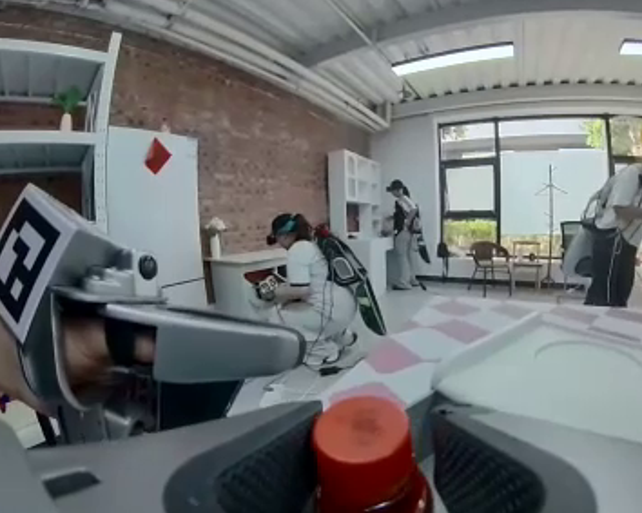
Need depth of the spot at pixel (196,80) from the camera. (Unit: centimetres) 222.0 centimetres
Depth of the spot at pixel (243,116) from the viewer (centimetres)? 265.2 centimetres
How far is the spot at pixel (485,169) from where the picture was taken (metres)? 3.702 metres
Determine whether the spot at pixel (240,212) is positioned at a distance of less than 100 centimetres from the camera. No
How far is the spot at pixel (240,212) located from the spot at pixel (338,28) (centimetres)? 212.5 centimetres
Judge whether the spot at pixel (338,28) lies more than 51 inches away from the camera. Yes
